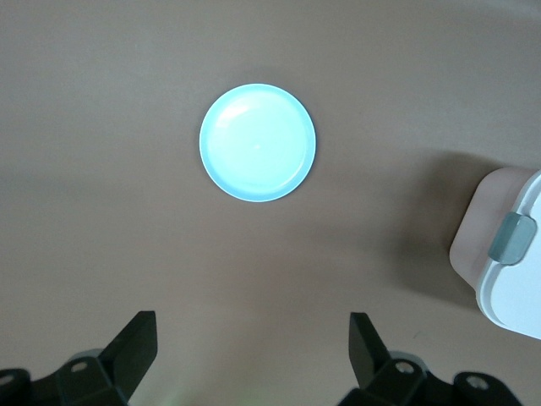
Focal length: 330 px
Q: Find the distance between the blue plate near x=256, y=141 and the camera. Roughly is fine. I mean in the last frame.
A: 21 inches
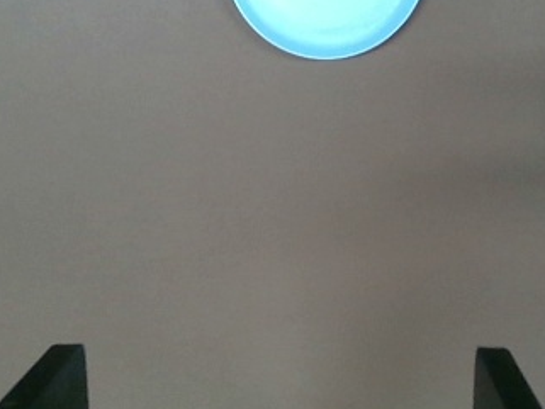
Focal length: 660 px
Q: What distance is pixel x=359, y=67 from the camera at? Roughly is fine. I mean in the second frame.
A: 24 inches
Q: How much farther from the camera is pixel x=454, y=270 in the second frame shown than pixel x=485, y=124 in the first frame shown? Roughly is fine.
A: 6 inches
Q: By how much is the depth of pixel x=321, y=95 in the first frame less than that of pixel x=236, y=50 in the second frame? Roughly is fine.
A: 4 inches
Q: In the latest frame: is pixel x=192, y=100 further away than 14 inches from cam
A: yes
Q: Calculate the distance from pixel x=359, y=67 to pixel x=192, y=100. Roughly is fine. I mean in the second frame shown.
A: 6 inches
